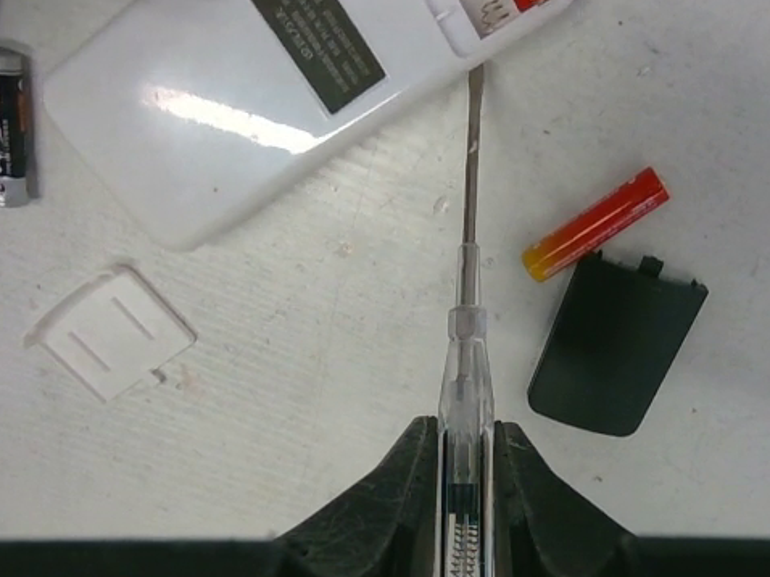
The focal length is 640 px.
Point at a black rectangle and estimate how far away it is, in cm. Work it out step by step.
Position in the image: (295, 0)
Endpoints: (282, 42), (339, 3)
Size in the image = sqrt((339 - 282)^2 + (42 - 3)^2) = 69 px
Physical size: about 1.6 cm
Depth = focal length * physical size / size in the image = 640 * 1.6 / 69 = 14.8 cm
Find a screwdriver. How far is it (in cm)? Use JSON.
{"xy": [464, 569], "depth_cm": 12.0}
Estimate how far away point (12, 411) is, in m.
0.230
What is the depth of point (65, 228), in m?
0.193
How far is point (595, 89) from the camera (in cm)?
16.3
